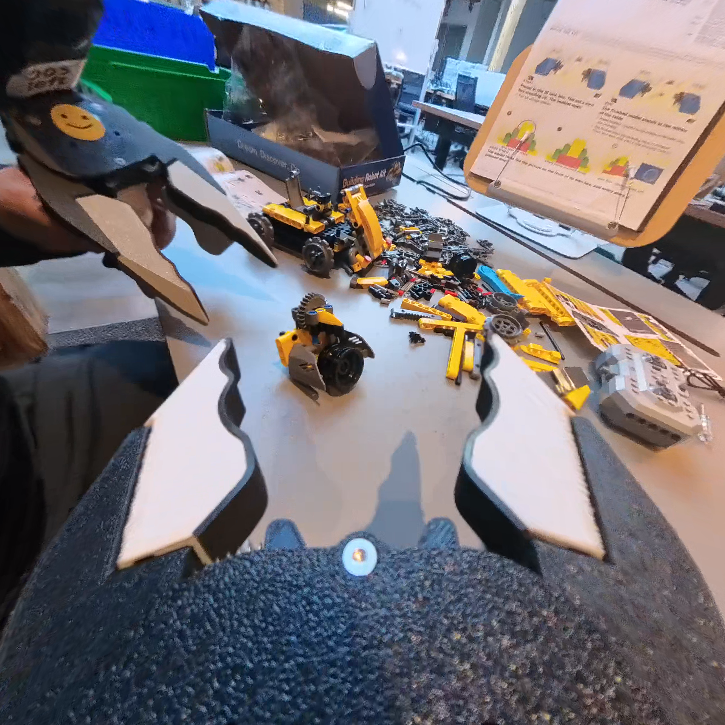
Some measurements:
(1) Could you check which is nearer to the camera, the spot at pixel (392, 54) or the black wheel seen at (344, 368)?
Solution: The black wheel seen at (344, 368) is closest.
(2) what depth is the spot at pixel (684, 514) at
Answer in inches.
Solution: 8.4 inches from the camera.
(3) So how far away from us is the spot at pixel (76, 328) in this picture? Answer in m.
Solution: 1.091 metres, roughly.
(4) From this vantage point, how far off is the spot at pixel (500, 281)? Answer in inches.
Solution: 16.0 inches from the camera.
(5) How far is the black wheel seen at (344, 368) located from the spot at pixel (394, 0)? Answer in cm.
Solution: They're about 367.7 centimetres apart.
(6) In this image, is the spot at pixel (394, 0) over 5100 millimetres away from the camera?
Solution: no
